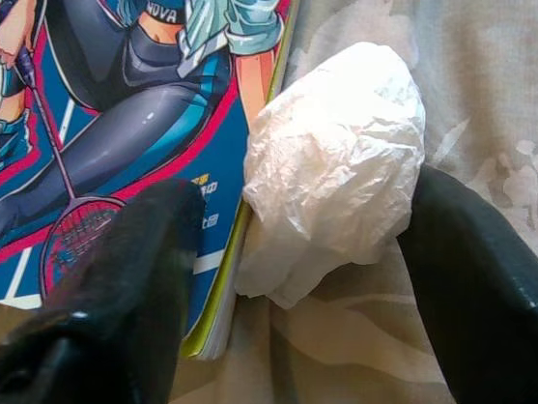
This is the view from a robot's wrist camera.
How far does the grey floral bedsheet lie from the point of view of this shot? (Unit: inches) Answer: It's roughly 4.5 inches from the lens.
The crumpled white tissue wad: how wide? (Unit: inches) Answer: About 1.6 inches.
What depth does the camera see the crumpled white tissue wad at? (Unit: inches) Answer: The camera is 3.0 inches from the crumpled white tissue wad.
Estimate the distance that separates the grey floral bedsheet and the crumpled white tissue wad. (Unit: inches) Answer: Roughly 2.7 inches.
